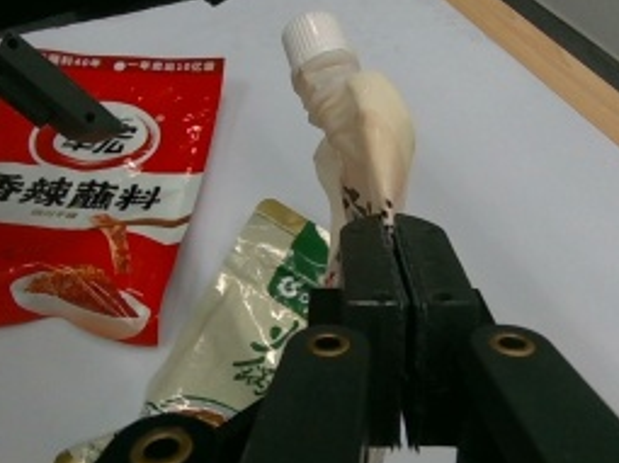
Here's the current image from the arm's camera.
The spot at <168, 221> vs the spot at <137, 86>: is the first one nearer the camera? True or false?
True
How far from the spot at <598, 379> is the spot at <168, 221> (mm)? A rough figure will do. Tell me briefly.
Roughly 265mm.
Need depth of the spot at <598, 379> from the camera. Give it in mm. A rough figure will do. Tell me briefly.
It's 289mm away.
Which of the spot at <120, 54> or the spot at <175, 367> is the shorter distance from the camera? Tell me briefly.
It's the spot at <175, 367>.
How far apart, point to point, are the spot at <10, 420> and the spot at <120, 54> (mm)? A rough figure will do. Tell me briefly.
roughly 287mm
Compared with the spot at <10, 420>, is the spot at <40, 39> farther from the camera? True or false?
True
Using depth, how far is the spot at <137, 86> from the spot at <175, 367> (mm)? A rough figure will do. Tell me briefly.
Somewhere around 223mm.
